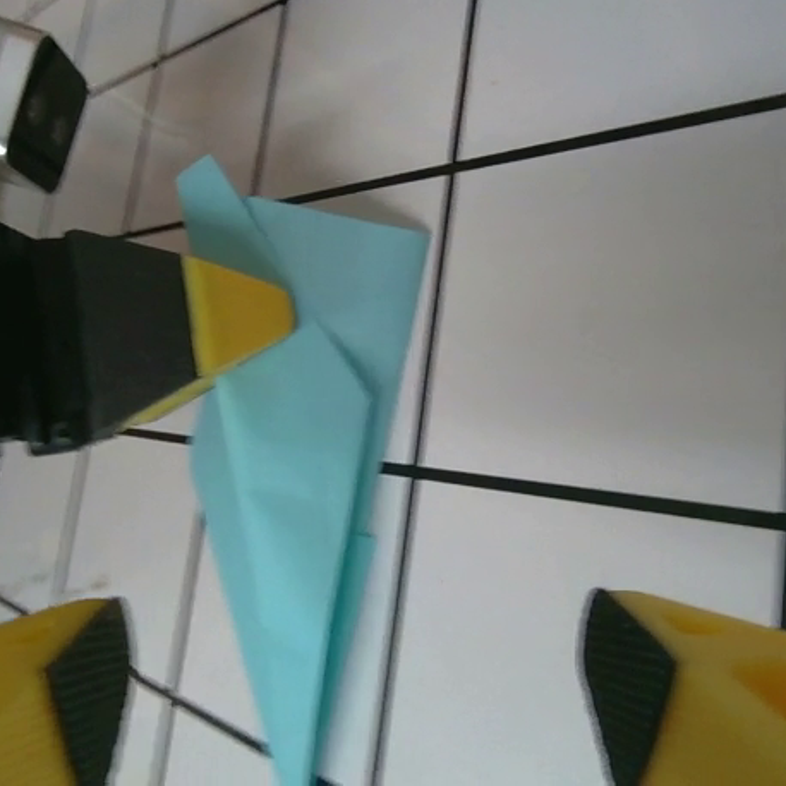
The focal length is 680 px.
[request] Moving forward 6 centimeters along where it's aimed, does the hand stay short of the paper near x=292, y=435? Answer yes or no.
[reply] Yes.
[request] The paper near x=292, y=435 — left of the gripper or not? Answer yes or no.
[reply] Yes.
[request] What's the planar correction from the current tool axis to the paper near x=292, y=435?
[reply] Left: 2.0 centimeters, then down: 5.1 centimeters.
